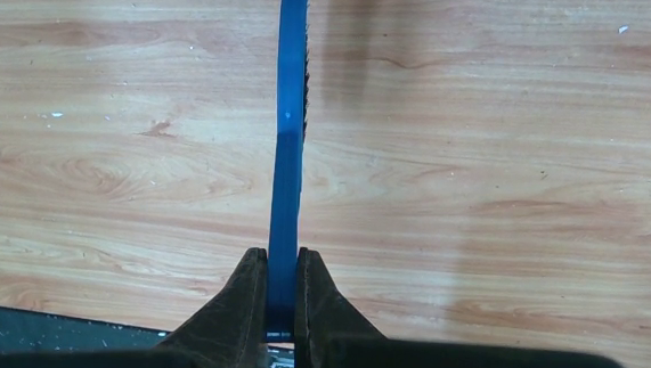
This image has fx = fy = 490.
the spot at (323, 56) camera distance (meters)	0.271
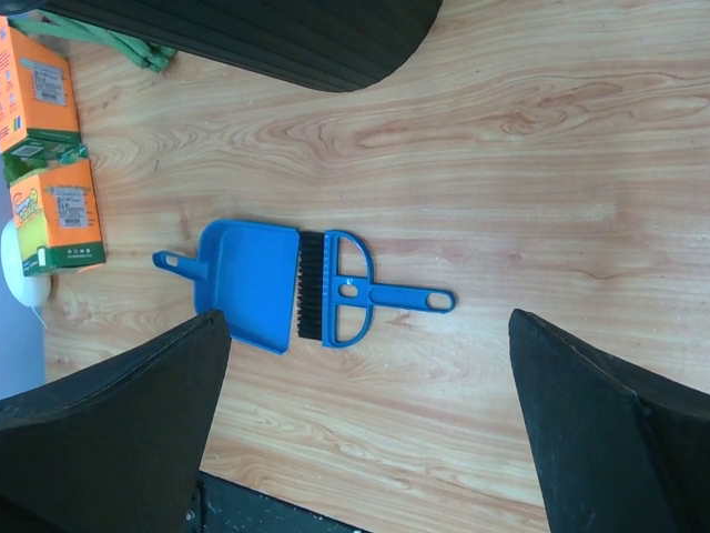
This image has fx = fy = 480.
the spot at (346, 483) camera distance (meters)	0.452
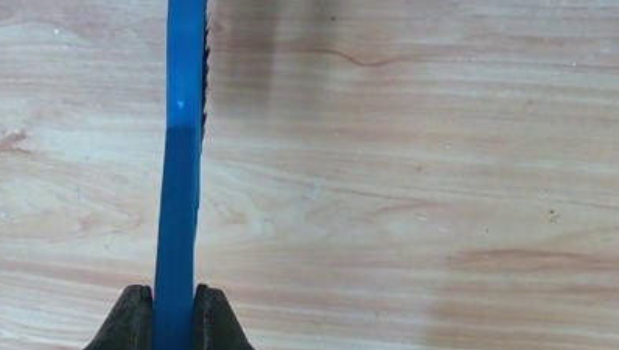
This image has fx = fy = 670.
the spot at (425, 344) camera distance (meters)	0.336
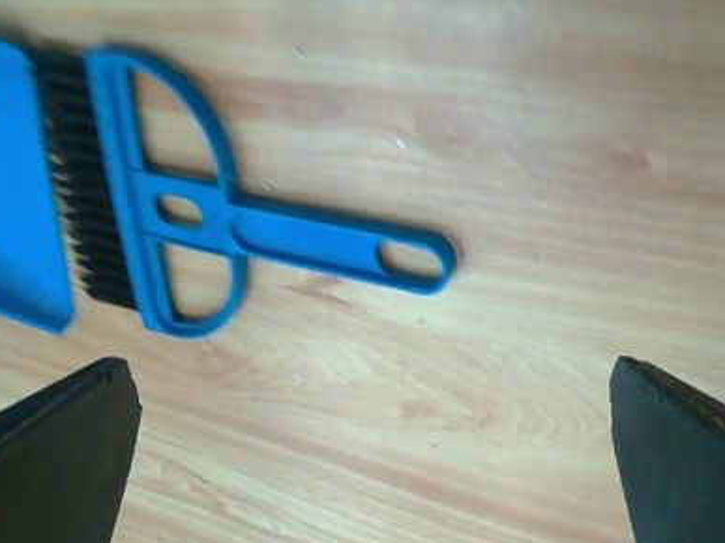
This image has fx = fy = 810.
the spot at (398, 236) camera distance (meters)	0.237
